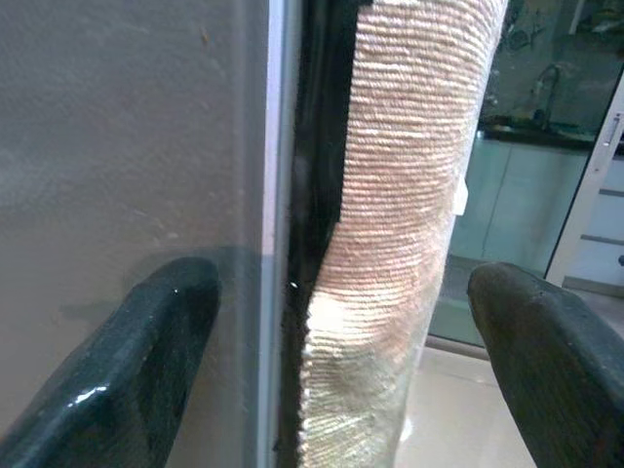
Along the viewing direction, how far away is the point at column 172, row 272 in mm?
The camera sees the point at column 172, row 272 at a depth of 90mm.
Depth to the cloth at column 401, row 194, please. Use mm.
Along the camera's viewing axis, the cloth at column 401, row 194 is 84mm out.
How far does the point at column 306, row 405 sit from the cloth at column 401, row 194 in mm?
The Euclidean distance from the cloth at column 401, row 194 to the point at column 306, row 405 measures 60mm.
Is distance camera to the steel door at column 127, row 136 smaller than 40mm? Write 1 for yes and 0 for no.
0
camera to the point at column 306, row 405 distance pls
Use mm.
The range from the camera to the point at column 306, row 405 is 103mm.
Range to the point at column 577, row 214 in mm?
The camera sees the point at column 577, row 214 at a depth of 1122mm.
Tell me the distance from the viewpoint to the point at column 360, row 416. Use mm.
The distance between the lens and the point at column 360, row 416 is 107mm.
